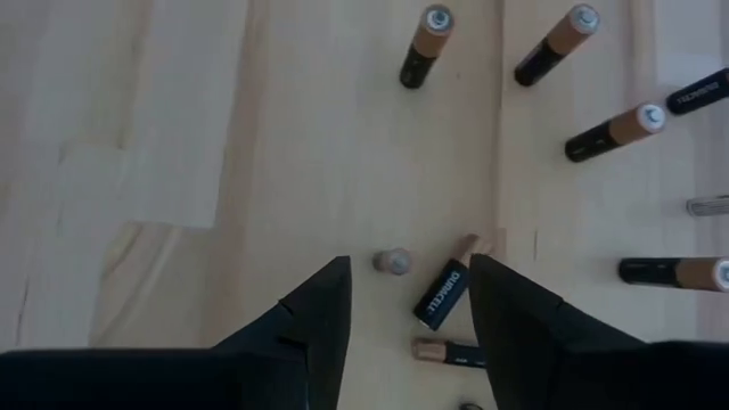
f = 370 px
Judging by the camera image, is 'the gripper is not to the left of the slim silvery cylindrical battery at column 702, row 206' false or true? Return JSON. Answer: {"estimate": "false"}
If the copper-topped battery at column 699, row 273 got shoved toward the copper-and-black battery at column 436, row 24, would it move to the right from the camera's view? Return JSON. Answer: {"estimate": "no"}
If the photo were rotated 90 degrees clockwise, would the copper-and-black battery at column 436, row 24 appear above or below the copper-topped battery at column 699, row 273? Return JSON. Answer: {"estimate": "above"}
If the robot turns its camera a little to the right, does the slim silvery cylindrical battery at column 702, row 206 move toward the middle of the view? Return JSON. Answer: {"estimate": "yes"}
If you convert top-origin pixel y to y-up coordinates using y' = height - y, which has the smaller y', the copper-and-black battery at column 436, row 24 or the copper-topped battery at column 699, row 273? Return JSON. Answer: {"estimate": "the copper-topped battery"}
